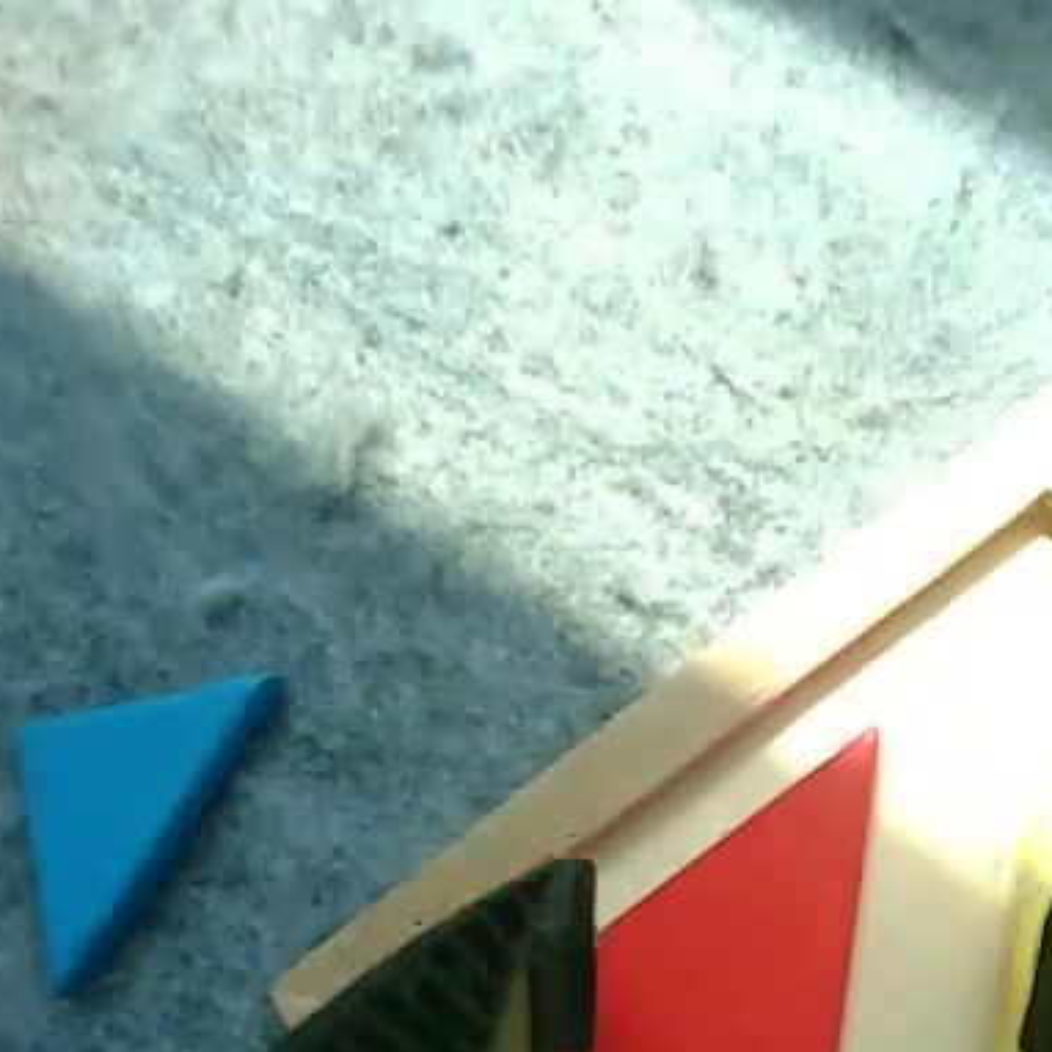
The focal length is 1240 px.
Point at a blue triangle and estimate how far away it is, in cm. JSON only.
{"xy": [125, 777], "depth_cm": 15.5}
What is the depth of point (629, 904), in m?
0.153
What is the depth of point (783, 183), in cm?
16.4
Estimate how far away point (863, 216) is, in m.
0.163
